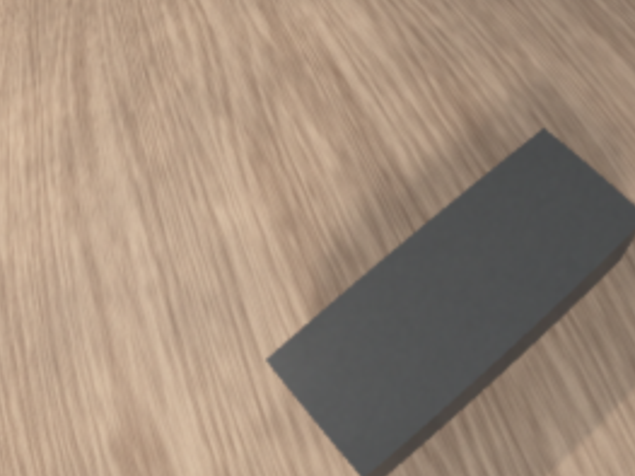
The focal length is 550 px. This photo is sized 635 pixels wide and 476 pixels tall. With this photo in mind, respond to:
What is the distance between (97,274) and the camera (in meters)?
0.23

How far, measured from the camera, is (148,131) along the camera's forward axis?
255 mm

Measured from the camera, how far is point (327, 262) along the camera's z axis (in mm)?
201

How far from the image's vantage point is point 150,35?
29.1 cm

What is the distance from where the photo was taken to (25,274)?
0.24 metres

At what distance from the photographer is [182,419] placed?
7.42 inches

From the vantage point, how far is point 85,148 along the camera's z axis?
263mm

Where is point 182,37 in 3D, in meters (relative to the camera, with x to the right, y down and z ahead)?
(-0.073, -0.109, 0.282)

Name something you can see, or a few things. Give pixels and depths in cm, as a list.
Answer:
- block [457, 303]: 14.8 cm

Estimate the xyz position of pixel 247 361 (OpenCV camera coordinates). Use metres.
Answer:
(-0.025, 0.043, 0.192)

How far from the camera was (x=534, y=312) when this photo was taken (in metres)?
0.14
